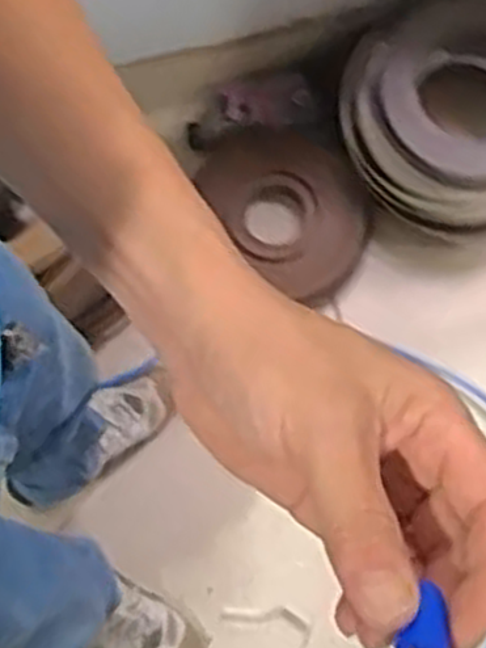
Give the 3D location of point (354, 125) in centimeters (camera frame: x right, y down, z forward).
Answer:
(16.3, -29.0, 140.7)

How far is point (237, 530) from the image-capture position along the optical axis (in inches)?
55.96

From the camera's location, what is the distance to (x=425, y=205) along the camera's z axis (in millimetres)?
1376

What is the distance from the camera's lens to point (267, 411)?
32.4cm

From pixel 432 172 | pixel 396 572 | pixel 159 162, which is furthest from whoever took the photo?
pixel 432 172

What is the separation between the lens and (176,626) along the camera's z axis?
1.358 m

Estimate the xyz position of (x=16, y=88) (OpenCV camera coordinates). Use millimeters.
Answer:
(-90, -93, 383)

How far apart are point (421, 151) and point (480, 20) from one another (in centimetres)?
20.6

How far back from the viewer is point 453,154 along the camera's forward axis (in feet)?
4.343

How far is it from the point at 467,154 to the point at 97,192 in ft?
3.372

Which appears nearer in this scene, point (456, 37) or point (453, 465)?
point (453, 465)

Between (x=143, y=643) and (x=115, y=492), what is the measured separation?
0.208 meters

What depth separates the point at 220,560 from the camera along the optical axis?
4.636ft

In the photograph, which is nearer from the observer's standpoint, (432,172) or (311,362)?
(311,362)

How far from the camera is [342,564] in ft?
1.016

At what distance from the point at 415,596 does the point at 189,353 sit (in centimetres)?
11.2

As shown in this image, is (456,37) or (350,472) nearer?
(350,472)

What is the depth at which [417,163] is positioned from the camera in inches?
52.48

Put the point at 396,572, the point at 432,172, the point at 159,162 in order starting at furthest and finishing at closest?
the point at 432,172 > the point at 159,162 > the point at 396,572

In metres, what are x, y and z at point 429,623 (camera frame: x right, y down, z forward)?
(0.055, 0.088, 0.299)

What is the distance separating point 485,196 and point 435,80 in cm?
25.3

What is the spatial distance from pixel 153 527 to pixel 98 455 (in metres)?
0.172

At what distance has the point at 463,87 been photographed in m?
1.487
